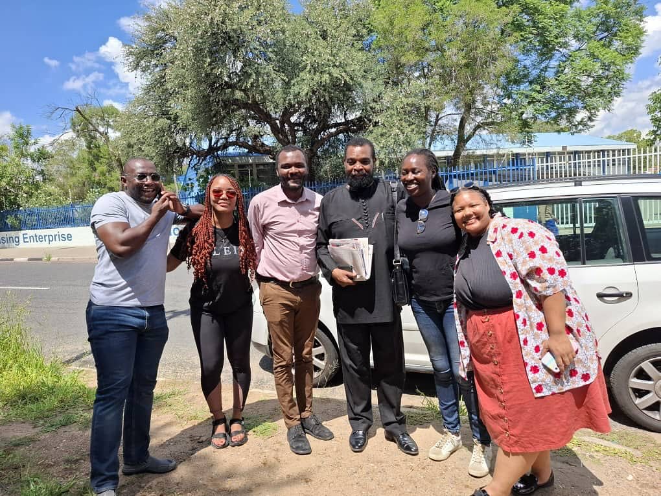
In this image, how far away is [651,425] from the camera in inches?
133

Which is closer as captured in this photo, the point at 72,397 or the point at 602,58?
the point at 72,397

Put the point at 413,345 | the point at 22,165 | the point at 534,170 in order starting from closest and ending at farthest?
the point at 413,345
the point at 534,170
the point at 22,165

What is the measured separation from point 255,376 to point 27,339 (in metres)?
2.40

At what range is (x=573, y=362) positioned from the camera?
213 cm

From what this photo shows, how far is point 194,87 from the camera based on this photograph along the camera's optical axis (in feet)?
54.7

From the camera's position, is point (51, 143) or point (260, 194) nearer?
point (260, 194)

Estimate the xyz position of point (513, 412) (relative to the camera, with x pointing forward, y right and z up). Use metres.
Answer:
(2.21, 0.87, -0.78)

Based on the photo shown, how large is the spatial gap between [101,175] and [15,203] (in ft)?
55.9

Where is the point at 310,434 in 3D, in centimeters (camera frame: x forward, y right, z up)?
(331, -15, -133)

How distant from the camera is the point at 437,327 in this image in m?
2.90

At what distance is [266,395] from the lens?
13.8 ft

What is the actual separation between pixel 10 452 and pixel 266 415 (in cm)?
178

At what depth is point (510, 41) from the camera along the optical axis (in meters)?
17.5

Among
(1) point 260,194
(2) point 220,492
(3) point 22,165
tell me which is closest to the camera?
(2) point 220,492

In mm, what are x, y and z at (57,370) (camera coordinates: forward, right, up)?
(4641, -2733, -1229)

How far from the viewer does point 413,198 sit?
9.62 feet

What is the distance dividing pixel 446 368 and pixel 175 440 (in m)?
2.00

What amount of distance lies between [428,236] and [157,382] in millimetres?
3231

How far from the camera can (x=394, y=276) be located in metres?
2.90

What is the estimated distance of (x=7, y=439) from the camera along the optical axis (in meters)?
3.40

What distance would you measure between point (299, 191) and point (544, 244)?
63.5 inches

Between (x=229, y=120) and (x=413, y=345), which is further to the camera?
(x=229, y=120)
